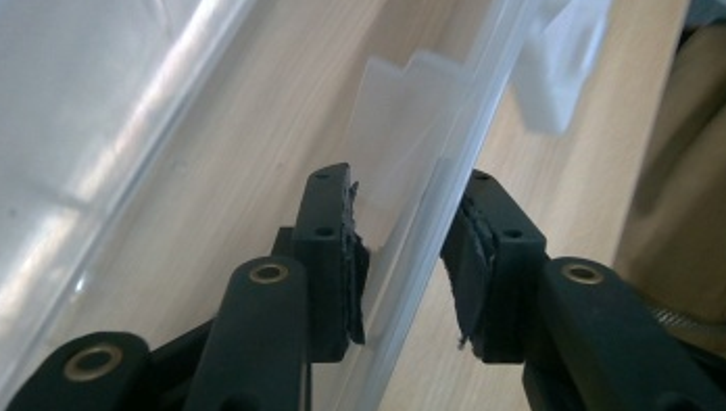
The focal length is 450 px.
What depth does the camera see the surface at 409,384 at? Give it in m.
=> About 0.164m.
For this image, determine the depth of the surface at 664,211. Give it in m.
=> It's 0.221m away.
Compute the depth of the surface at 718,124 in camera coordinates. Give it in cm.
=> I'd estimate 22.7cm.
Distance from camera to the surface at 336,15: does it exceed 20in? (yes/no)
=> No
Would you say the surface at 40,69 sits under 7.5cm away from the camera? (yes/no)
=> No
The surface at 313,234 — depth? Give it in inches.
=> Maybe 2.7in.
